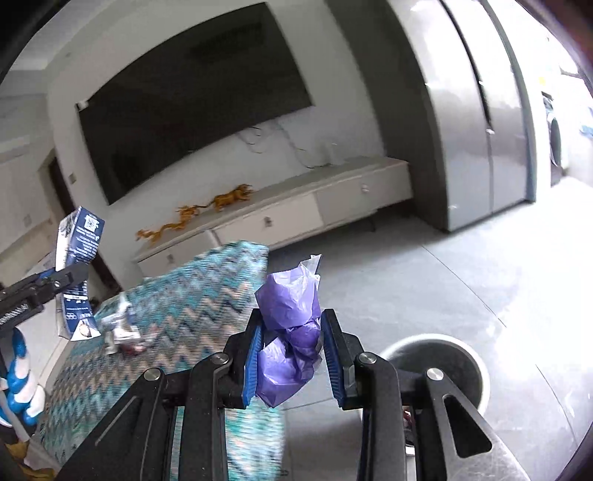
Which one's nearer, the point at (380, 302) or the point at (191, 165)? point at (380, 302)
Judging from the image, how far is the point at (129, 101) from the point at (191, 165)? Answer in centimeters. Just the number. 69.7
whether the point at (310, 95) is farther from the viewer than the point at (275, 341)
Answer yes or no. Yes.
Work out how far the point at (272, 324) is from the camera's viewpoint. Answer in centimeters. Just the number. 10.7
